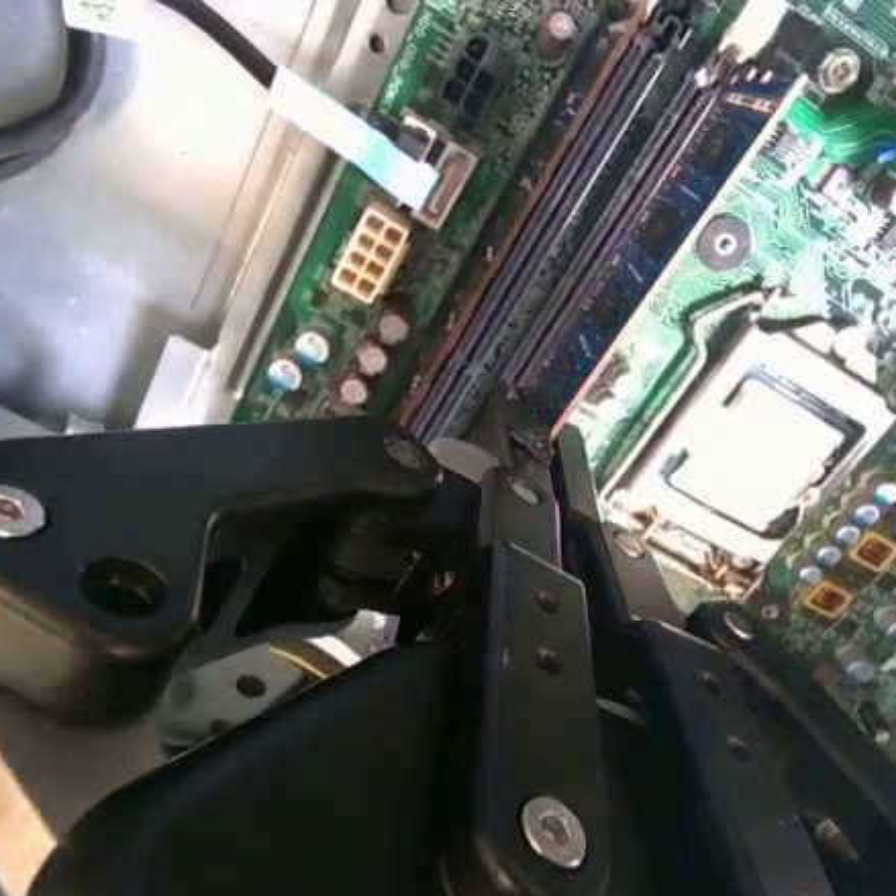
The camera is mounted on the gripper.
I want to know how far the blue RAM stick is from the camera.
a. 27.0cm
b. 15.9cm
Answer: b
